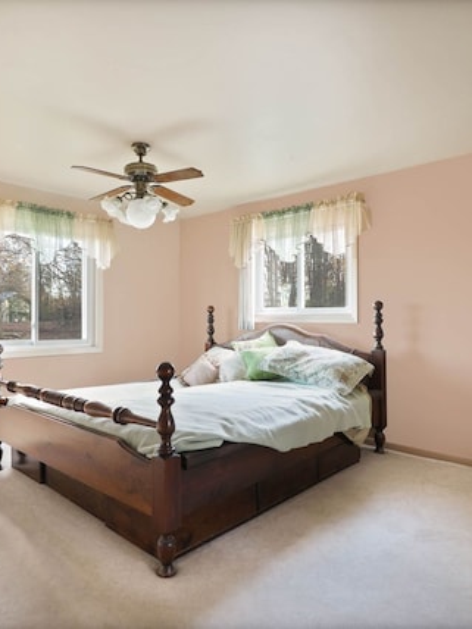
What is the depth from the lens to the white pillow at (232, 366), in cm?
415.2
